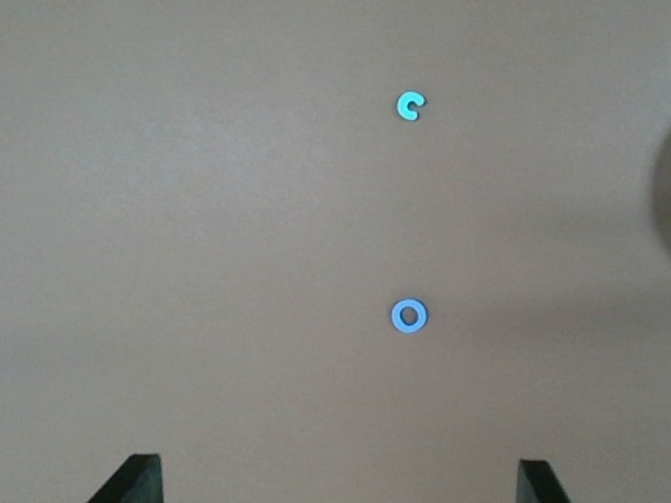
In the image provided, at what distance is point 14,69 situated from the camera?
60.0 cm

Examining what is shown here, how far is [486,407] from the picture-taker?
0.580 meters

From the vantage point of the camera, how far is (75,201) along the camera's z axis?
1.996ft

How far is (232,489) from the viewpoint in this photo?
62.5cm

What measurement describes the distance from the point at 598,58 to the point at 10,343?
2.091ft

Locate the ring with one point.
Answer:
[410,315]

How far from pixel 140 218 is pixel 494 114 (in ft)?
1.154

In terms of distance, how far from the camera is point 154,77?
0.583m

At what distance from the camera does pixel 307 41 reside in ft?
1.840

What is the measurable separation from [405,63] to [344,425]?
13.96 inches

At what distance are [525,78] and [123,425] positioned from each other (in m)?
0.523

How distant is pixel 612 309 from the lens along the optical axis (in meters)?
0.553

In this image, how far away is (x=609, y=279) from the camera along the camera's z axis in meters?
0.550

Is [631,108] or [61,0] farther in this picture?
[61,0]

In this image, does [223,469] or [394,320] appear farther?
[223,469]

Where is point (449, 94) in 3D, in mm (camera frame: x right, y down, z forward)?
(105, -144, 550)

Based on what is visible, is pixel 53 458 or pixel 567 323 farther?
pixel 53 458

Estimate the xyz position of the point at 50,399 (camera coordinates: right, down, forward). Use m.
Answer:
(-0.292, 0.153, 0.638)
